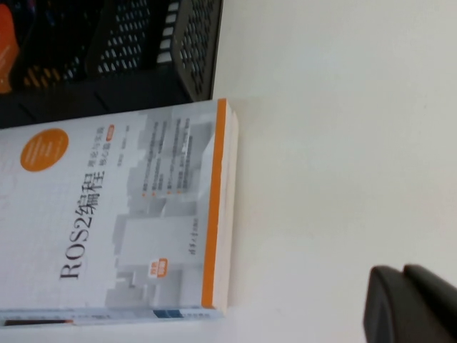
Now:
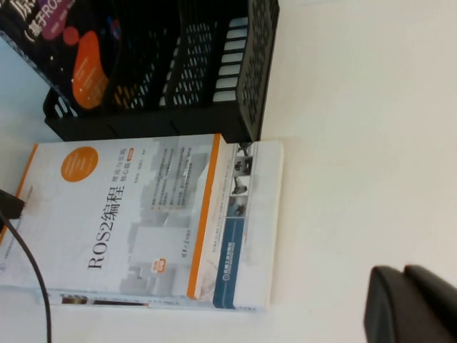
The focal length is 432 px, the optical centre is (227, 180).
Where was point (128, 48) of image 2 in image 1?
[45, 16]
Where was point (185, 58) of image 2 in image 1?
[112, 20]
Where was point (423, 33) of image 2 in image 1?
out of view
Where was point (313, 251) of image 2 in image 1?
[278, 236]
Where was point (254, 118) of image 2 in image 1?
[199, 85]
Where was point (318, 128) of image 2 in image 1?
[276, 93]
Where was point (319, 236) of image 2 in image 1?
[285, 217]
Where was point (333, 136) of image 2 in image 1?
[295, 101]
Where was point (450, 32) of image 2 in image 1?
out of view
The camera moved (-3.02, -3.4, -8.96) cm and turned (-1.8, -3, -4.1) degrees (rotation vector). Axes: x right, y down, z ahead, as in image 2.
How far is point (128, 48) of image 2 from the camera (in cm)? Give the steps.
In image 1: (45, 16)
Lens distortion: small
Without the rotation = (45, 16) rotated by (1.8, 3, 4.1) degrees = (81, -8)
Shift in y = -8 − 48 = -56 px
Pixels from centre = -8 − 180 = -188 px
Depth = (focal length × move down − pixels from centre × move ahead) / shift = (432 × (-3.4) − (-188) × (-8.96)) / (-56) = (-1468.8 − 1684.48) / (-56) = -3153.28 / (-56) = 56.3 cm
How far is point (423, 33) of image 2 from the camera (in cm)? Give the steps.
In image 1: out of view, so can't triangulate
Depth ≈ 54.8 cm
